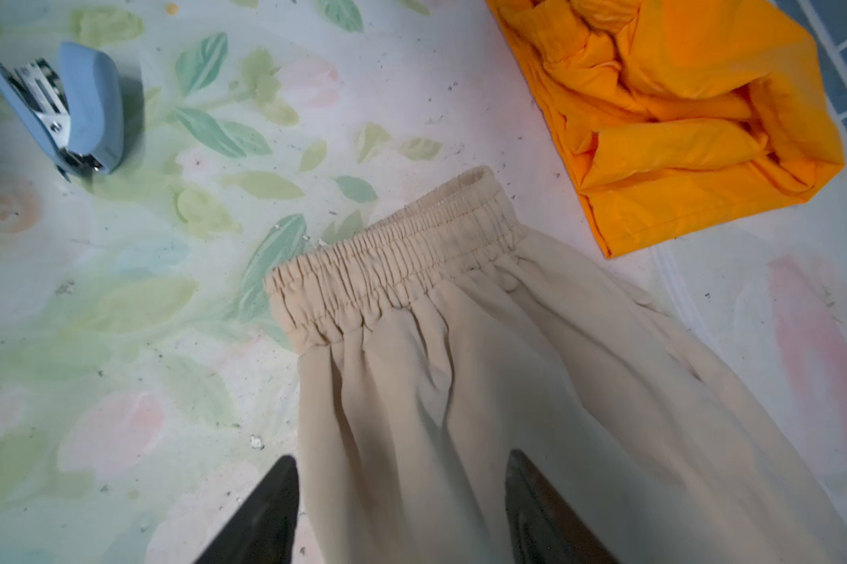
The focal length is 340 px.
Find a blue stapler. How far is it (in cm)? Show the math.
Position in the image: (72, 109)
Opposite edges: (50, 67), (73, 174)
Apparent size = √((73 - 50)² + (174 - 67)²) = 109 px
Real size ≈ 5.3 cm
Depth = focal length × real size / apparent size = 340 × 5.3 / 109 = 16.5 cm
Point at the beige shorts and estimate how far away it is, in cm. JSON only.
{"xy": [473, 345], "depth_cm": 18.2}
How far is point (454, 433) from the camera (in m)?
0.170
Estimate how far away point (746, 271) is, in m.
0.266
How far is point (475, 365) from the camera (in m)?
0.179
